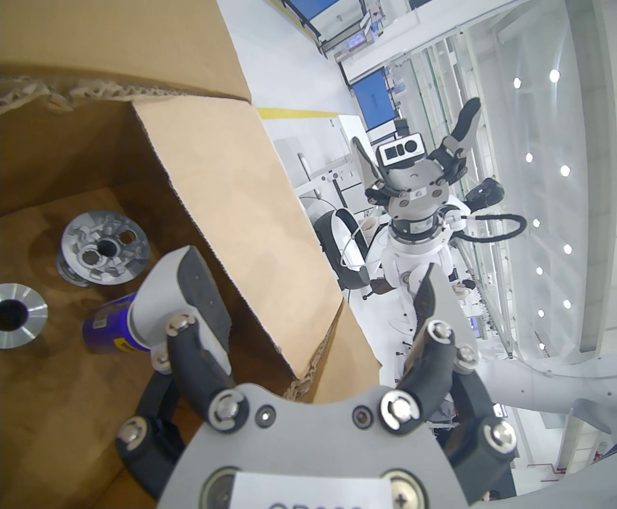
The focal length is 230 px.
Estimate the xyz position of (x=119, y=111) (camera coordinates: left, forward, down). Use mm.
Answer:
(111, 122, -81)

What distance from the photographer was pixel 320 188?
263.8 centimetres

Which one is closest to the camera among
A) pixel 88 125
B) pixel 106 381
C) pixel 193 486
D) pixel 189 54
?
pixel 193 486

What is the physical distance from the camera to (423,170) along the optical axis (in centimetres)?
26.4

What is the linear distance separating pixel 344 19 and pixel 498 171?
19.491 ft

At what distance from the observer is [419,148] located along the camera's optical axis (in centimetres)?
33.4

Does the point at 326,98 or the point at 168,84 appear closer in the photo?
the point at 168,84

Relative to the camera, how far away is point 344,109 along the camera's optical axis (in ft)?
17.302

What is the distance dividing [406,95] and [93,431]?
9134 millimetres

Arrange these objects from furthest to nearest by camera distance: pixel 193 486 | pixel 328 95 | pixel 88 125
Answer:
pixel 328 95 → pixel 88 125 → pixel 193 486

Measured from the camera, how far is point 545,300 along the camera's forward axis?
6.382 metres

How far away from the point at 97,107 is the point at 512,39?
9.443m

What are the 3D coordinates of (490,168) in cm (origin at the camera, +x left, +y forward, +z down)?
(-530.3, 673.2, -260.9)

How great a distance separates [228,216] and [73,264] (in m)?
0.118

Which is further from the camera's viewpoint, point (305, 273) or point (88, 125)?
point (305, 273)

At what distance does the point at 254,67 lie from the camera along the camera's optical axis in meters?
2.014

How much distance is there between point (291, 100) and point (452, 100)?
6.949 m

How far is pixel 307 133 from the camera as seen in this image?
2.779 meters

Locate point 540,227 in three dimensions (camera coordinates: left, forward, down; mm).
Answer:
(-6603, 6372, -801)

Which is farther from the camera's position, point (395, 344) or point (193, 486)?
point (395, 344)

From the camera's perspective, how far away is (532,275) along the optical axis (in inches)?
253.49

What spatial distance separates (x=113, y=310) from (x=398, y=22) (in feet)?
28.312

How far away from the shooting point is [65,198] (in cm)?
19.1
